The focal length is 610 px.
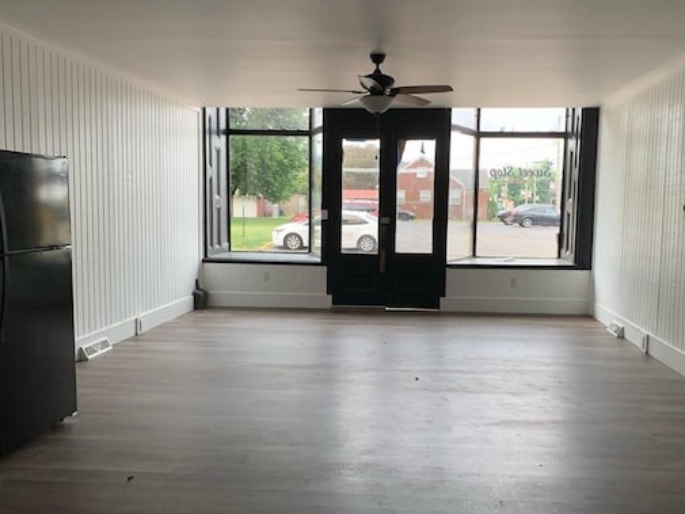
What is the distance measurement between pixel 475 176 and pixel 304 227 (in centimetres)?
245

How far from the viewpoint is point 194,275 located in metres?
8.31

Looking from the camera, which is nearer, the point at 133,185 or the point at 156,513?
the point at 156,513

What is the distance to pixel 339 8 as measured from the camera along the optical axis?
3.96 m

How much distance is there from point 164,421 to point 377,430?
138 centimetres

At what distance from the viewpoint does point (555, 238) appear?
326 inches

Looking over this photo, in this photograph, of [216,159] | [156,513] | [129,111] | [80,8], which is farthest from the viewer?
[216,159]

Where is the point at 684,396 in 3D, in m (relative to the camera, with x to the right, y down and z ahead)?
(2.57, 1.05, 4.45)

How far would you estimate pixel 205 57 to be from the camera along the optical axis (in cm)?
538

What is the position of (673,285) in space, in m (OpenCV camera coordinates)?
(2.93, 0.25, 5.27)

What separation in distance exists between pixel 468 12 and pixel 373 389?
2.73m

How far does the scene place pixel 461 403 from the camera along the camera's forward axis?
4313 mm

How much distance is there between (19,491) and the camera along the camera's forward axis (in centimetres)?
305

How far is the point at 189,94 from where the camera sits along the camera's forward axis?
725 centimetres

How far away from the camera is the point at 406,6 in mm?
3853

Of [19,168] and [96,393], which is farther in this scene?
[96,393]

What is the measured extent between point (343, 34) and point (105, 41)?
192cm

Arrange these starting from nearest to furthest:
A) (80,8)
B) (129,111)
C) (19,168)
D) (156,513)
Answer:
1. (156,513)
2. (19,168)
3. (80,8)
4. (129,111)

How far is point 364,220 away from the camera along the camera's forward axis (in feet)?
27.2

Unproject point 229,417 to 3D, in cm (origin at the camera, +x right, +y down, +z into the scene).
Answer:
(-74, 105, 406)

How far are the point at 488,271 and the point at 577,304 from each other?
123cm

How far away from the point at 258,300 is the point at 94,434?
466 cm

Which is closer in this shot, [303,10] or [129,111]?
[303,10]
